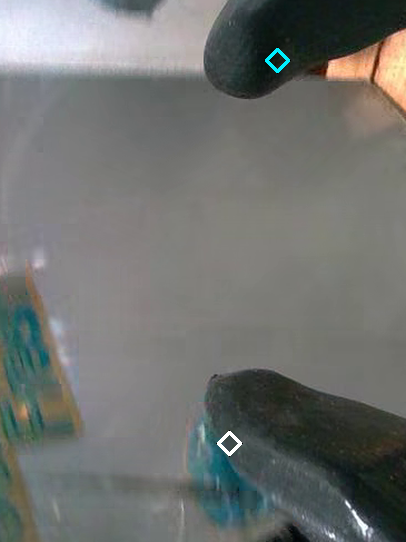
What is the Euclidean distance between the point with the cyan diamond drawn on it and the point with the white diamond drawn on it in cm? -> 7.3 centimeters
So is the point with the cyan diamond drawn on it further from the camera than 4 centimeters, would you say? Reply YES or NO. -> YES
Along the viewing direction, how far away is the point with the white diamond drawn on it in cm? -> 8.0 centimeters
